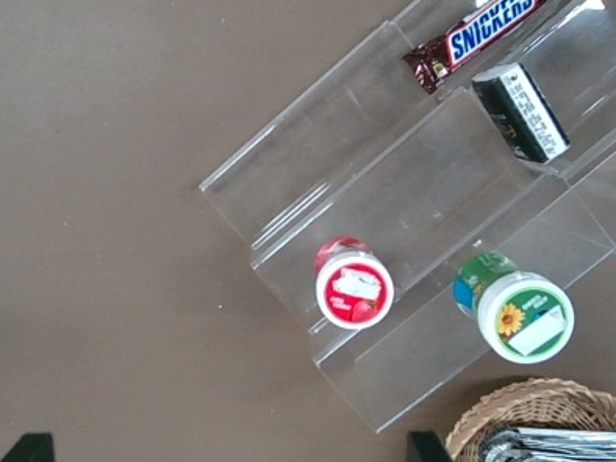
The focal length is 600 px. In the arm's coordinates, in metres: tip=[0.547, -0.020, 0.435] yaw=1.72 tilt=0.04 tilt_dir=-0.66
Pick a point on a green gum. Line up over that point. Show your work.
Green gum: pixel (521, 317)
Going straight down, the gripper lands at: (277, 212)
Offset right in the picture ≈ 0.152 m
Offset up in the picture ≈ -0.036 m
Picture right, in the arm's axes = (cos(yaw), sin(yaw)) = (cos(1.72), sin(1.72)) = (-0.149, 0.989)
Picture up, in the arm's axes = (-sin(yaw), cos(yaw)) = (-0.989, -0.149)
Move = offset right × picture right + offset up × picture up = 0.152 × (-0.149, 0.989) + (-0.036) × (-0.989, -0.149) = (0.013, 0.156) m
New position = tip + move = (0.547, -0.020) + (0.013, 0.156) = (0.560, 0.136) m
Length of the move = √(0.013² + 0.156²) = 0.157 m
Lined up to begin with (within 0.02 m)? 0.157 ≥ 0.02, so no
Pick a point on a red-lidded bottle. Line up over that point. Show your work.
Red-lidded bottle: pixel (352, 288)
Going straight down, the gripper lands at: (277, 212)
Offset right in the picture ≈ 0.057 m
Offset up in the picture ≈ -0.032 m
Picture right, in the arm's axes = (cos(yaw), sin(yaw)) = (cos(1.72), sin(1.72)) = (-0.149, 0.989)
Picture up, in the arm's axes = (-sin(yaw), cos(yaw)) = (-0.989, -0.149)
Move = offset right × picture right + offset up × picture up = 0.057 × (-0.149, 0.989) + (-0.032) × (-0.989, -0.149) = (0.023, 0.061) m
New position = tip + move = (0.547, -0.020) + (0.023, 0.061) = (0.570, 0.041) m
Length of the move = √(0.023² + 0.061²) = 0.065 m
Lined up to begin with (within 0.02 m)? 0.065 ≥ 0.02, so no
